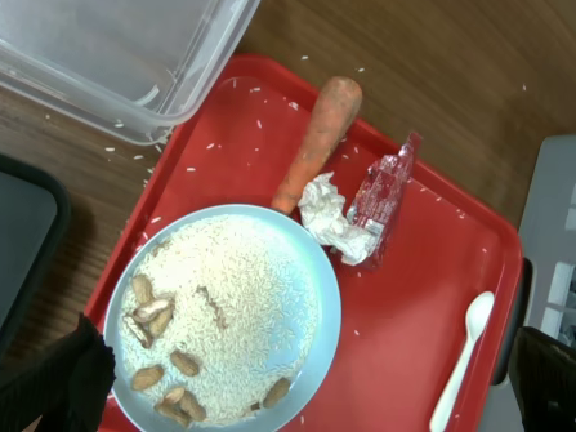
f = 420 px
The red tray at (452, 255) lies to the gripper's right.
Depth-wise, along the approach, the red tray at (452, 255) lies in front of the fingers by 307 millimeters.
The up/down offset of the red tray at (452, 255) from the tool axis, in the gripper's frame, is 178 millimeters down.
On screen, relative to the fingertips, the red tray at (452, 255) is higher.
